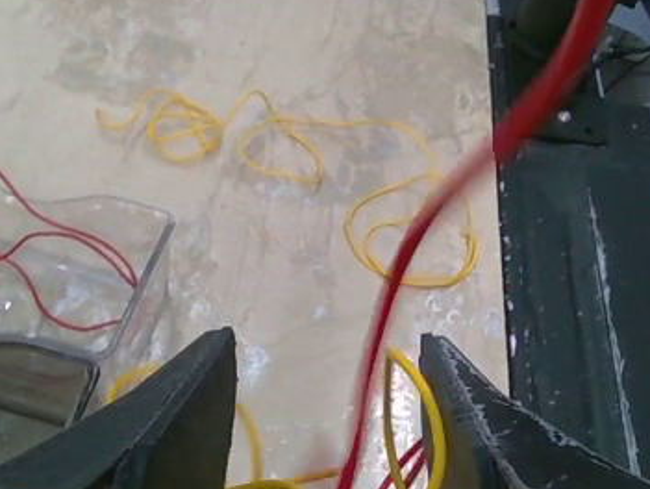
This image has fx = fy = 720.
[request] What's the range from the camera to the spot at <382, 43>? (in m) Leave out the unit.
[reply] 0.535
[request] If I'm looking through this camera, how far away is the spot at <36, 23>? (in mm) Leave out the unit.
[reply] 492
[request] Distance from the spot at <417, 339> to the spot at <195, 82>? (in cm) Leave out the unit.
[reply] 22.7
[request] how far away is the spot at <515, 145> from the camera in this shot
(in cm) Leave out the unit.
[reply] 48.0
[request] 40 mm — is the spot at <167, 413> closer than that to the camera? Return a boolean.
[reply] False
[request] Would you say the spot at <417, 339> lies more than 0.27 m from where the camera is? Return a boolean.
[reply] True
